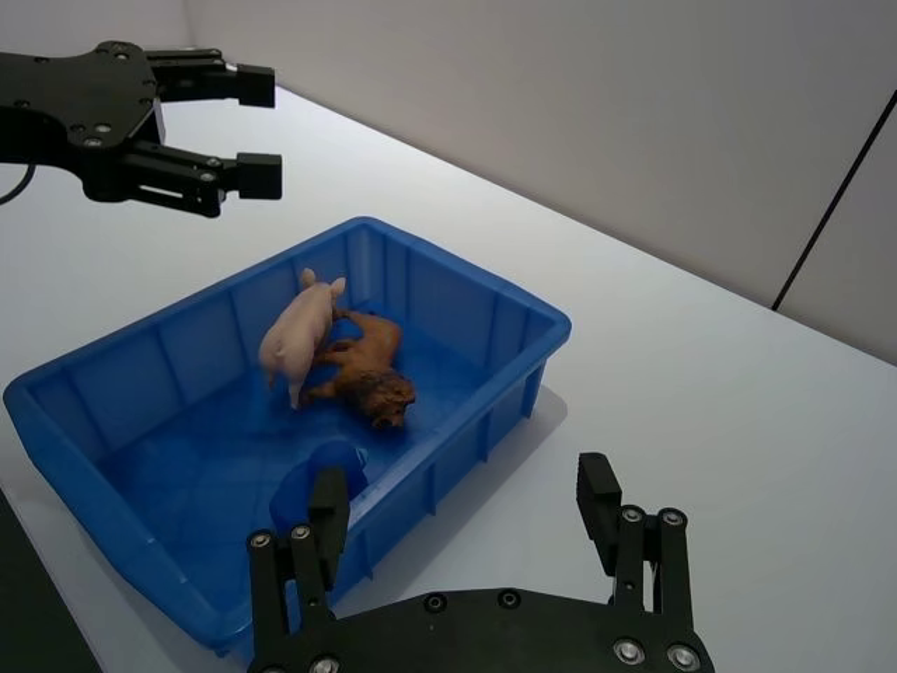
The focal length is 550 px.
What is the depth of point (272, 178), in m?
0.235
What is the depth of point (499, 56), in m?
0.548
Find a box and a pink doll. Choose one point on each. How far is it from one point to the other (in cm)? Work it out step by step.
Box: at (461, 288), depth ≈ 36.3 cm
Pink doll: at (299, 338), depth ≈ 31.5 cm
Difference across the image ≈ 10.0 cm
Depth difference = 36.3 - 31.5 = 4.8 cm
Distance = sqrt(difference across the image^2 + depth difference^2) = sqrt(10.0^2 + 4.8^2) = 11.1 cm
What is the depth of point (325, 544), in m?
0.146
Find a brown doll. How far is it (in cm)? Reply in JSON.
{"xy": [367, 370], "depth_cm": 34.2}
